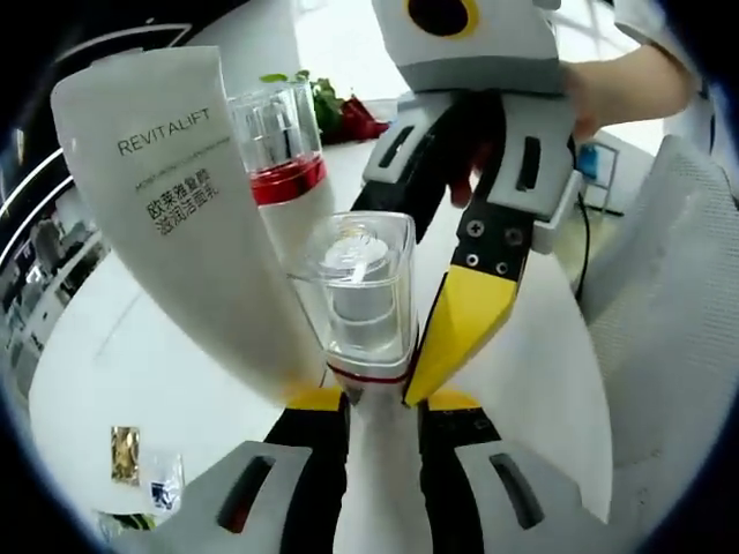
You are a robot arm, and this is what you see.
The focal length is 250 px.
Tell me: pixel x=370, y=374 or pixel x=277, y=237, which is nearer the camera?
pixel x=370, y=374
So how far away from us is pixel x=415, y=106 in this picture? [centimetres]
10.0
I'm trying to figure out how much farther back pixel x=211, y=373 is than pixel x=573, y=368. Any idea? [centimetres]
3.1
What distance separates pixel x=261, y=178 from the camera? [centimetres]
8.7
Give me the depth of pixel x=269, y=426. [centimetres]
12.9
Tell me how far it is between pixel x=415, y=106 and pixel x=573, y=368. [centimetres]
20.3
